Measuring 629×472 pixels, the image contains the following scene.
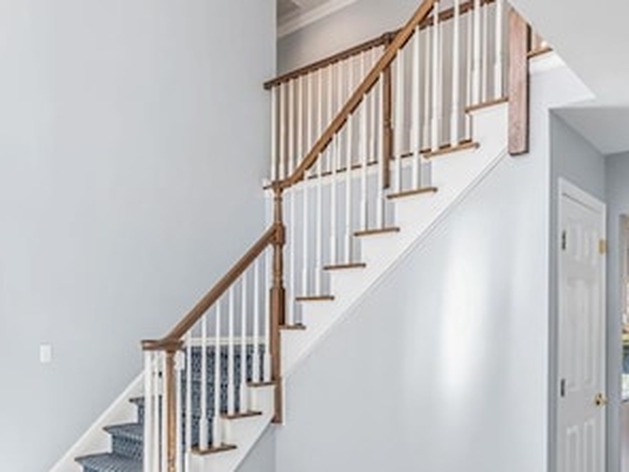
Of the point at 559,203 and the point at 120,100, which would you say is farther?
the point at 120,100

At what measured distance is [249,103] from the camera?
225 inches

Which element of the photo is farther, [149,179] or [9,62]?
[149,179]

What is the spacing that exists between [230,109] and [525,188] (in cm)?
311

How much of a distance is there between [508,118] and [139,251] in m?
2.80

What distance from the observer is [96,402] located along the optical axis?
411 cm

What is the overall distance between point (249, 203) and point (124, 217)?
1407 millimetres

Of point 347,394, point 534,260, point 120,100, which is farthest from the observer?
point 120,100

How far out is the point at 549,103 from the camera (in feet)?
10.4

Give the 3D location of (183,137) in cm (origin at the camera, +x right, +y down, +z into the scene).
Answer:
(-114, -82, 505)

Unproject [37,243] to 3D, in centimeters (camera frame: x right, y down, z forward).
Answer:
(-193, 5, 390)

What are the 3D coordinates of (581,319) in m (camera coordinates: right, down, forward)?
(1.48, 0.49, 3.48)

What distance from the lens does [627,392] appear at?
497 cm

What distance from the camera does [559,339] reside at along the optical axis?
3165mm

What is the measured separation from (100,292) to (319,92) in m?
2.71

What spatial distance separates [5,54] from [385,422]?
3.46 metres

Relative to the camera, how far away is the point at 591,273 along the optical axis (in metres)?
3.67

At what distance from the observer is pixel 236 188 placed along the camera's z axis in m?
5.48

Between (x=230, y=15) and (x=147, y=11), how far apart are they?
0.99 m

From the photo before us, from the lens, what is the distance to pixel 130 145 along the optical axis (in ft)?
15.1

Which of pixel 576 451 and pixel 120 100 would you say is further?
pixel 120 100

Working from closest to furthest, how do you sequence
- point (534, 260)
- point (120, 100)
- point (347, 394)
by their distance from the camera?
point (534, 260)
point (347, 394)
point (120, 100)

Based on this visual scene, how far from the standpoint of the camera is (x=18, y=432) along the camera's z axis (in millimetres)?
3625
